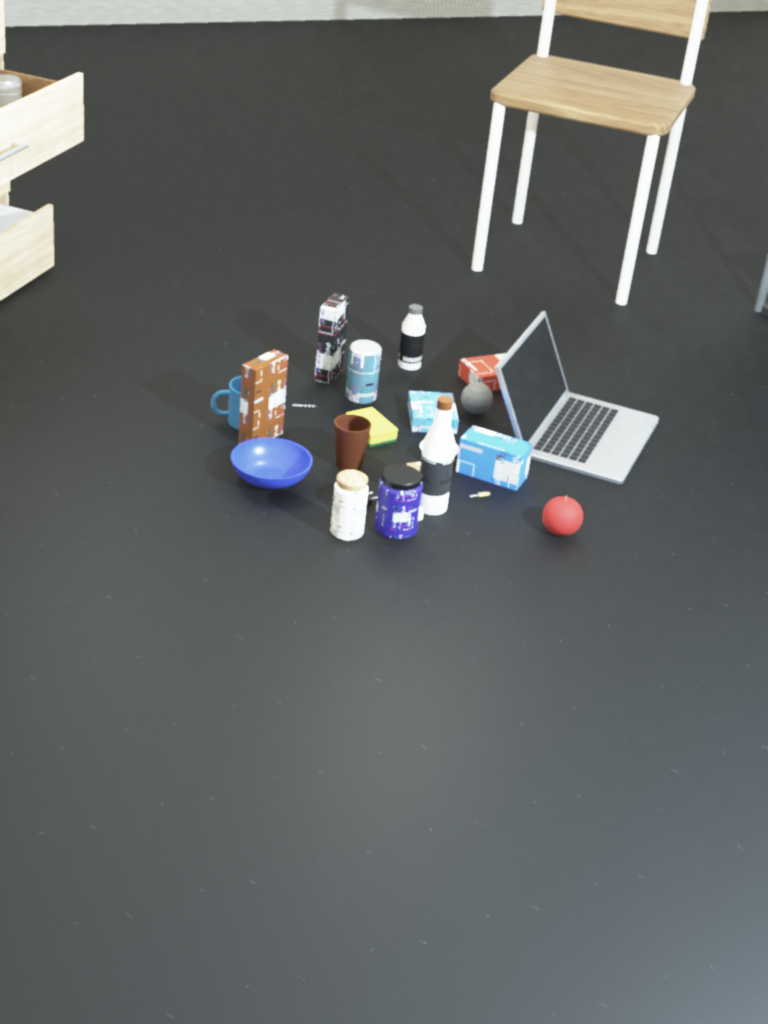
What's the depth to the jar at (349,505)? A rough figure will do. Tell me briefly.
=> Approximately 2.7 m.
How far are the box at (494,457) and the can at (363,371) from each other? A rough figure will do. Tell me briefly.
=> 0.4 m or so.
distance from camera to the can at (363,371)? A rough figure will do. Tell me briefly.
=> It's 3.1 m away.
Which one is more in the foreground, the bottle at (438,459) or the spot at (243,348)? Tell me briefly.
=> It's the bottle at (438,459).
